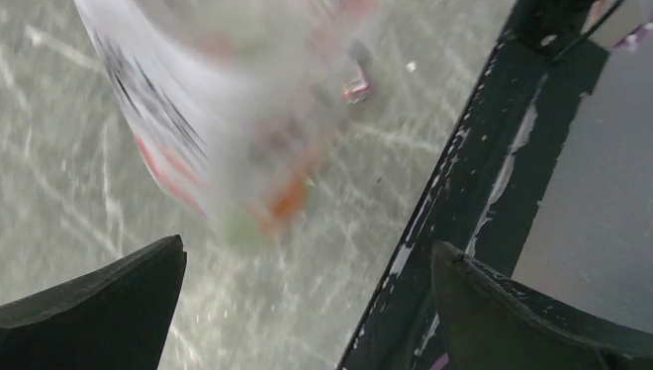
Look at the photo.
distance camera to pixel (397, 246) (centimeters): 43.3
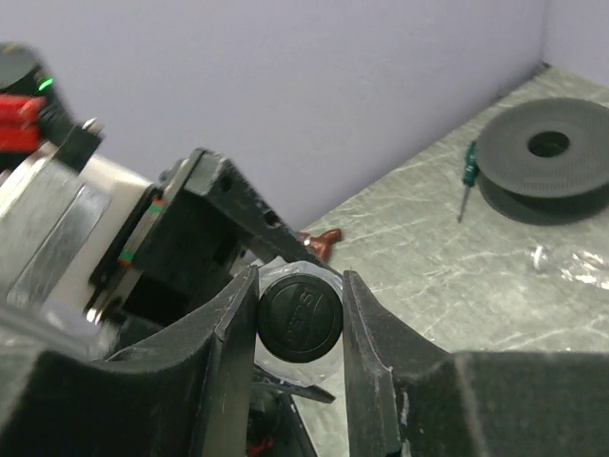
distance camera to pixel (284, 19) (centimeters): 54.6
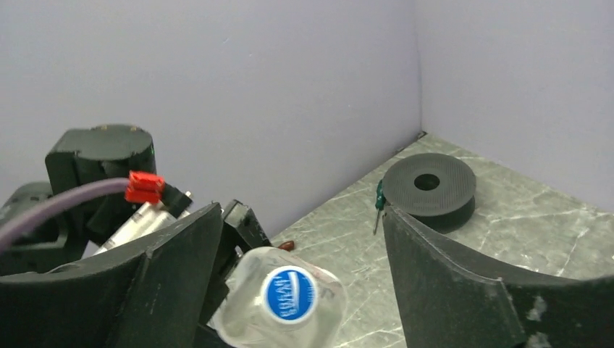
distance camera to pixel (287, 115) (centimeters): 70.2
